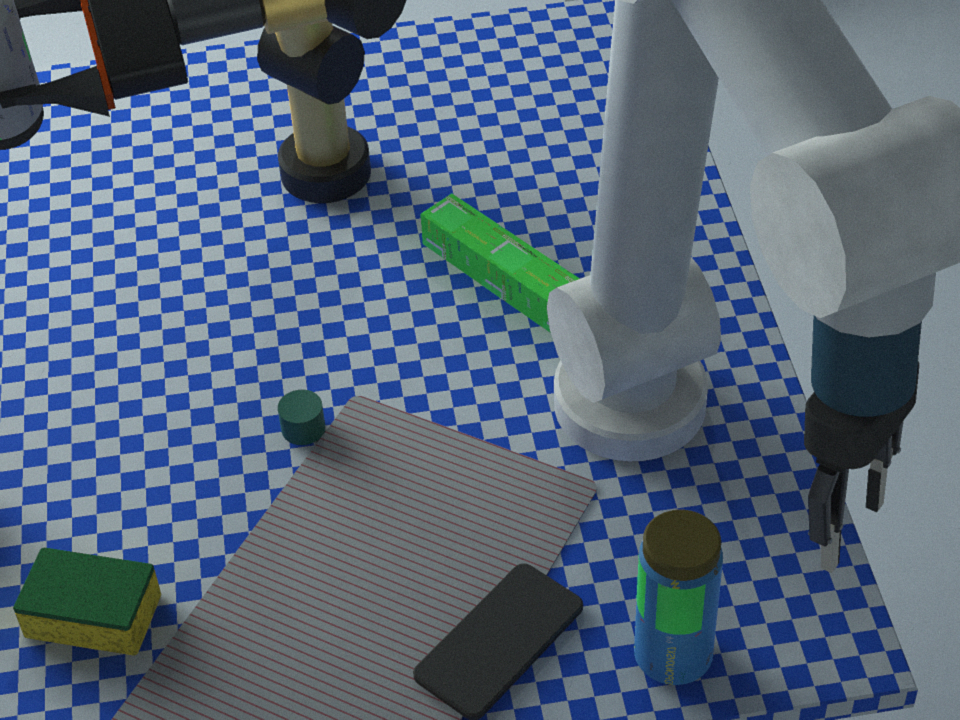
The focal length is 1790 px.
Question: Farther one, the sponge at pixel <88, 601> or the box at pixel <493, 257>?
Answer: box

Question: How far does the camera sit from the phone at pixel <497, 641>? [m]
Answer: 1.41

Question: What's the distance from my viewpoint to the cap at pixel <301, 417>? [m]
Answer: 1.55

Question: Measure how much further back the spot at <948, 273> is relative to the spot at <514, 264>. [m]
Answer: 1.35

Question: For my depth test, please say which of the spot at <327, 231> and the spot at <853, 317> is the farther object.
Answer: spot at <327, 231>

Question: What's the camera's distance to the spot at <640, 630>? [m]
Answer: 1.36

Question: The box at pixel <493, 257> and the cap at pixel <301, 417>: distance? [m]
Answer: 0.25

